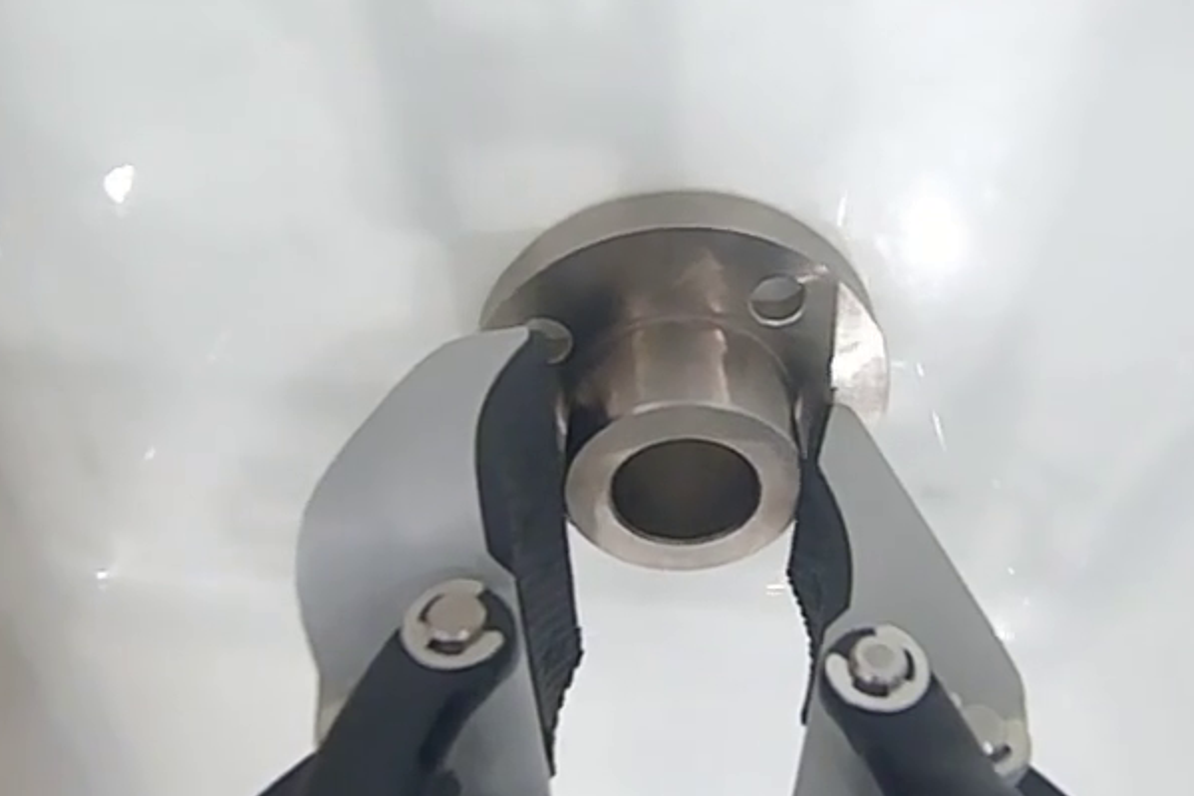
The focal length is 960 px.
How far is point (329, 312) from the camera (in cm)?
12.3
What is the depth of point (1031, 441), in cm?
14.2
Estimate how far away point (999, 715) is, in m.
0.09
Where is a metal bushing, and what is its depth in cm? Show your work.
Position in the image: (700, 330)
Opposite edges: (626, 202), (776, 537)
Span in pixels = sqrt((776 - 626)**2 + (537 - 202)**2) = 367 px
Physical span ~ 5.0 cm
Depth = focal length * physical span / span in pixels = 960 * 5.0 / 367 = 13.1 cm
